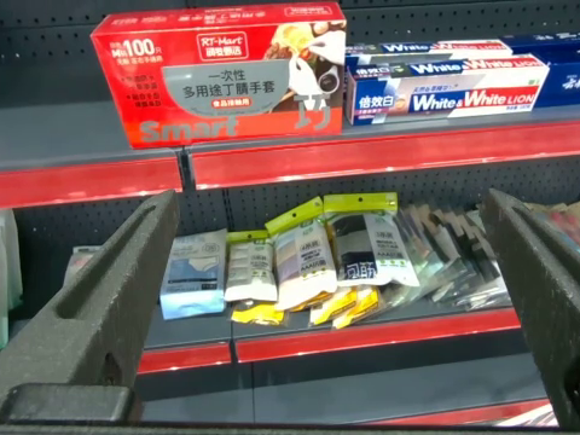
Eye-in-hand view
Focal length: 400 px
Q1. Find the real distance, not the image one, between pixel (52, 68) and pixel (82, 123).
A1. About 197 millimeters, straight-line.

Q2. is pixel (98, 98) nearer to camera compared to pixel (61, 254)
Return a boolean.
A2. true

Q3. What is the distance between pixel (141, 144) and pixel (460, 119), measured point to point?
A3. About 357 millimeters, straight-line.

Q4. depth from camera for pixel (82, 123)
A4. It's 479 millimeters away.

